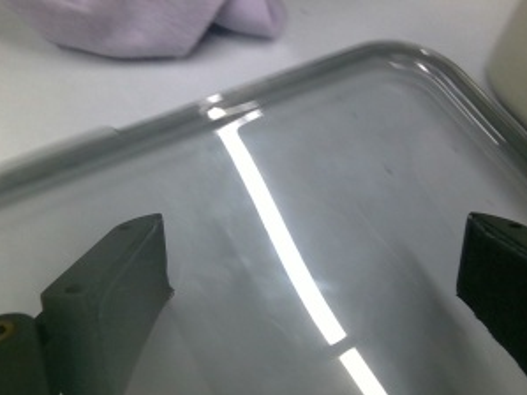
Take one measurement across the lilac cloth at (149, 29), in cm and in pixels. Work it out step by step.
True span ≈ 9.8 cm
Endpoints: (36, 29), (281, 29)
Span in the image = 281 - 36 = 245 px
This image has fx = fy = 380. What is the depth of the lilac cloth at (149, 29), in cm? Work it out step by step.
Depth = focal length · true span / span in the image = 380 · 9.8 / 245 = 15.2 cm
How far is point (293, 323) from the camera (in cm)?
10.5
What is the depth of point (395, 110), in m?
0.142
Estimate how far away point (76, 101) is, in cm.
14.0
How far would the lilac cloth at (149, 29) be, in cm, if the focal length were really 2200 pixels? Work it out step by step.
Depth = focal length · true span / span in the image = 2200 · 9.8 / 245 = 88.0 cm
